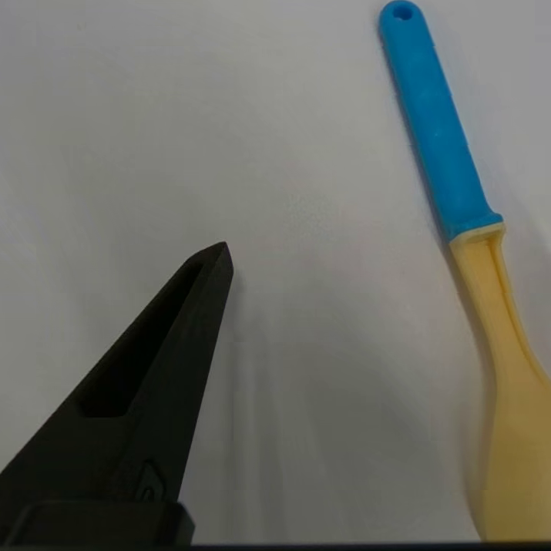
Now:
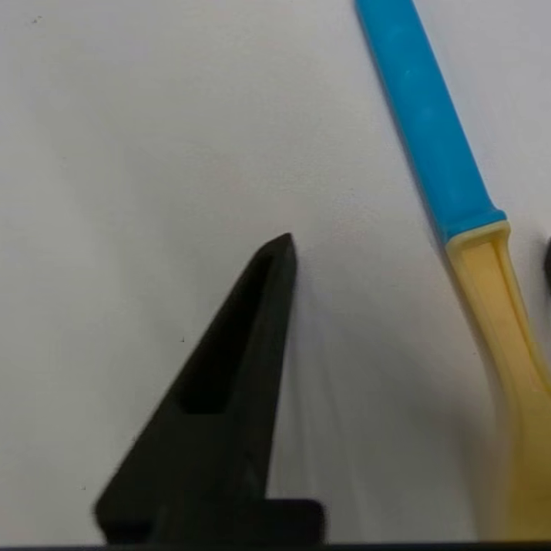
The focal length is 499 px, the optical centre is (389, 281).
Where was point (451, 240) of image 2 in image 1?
moved
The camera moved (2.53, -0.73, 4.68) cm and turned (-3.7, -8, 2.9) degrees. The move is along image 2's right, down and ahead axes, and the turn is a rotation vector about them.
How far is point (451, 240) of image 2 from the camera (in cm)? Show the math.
In image 1: it moved, so can't triangulate
Depth ≈ 10.3 cm
